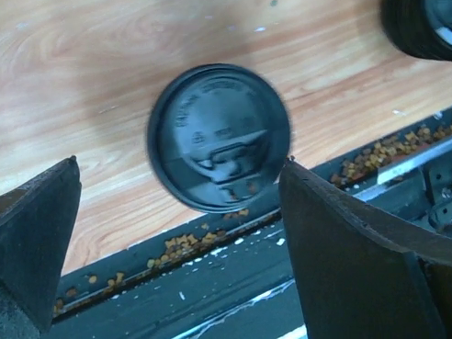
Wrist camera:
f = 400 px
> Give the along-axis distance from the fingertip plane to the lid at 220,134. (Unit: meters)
Estimated 0.06m.
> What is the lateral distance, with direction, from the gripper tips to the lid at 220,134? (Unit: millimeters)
23mm to the right to line up with the lid at 220,134.
